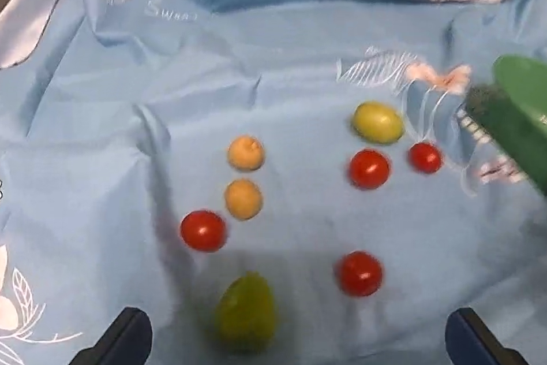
1. How wide is the red tomato, so I know how far to open the claw?
A: 152 mm
B: 50 mm
C: 29 mm
D: 87 mm
C
2. How far is the red tomato from me, looking through this camera?
A: 1549 mm
B: 204 mm
C: 401 mm
D: 788 mm
B
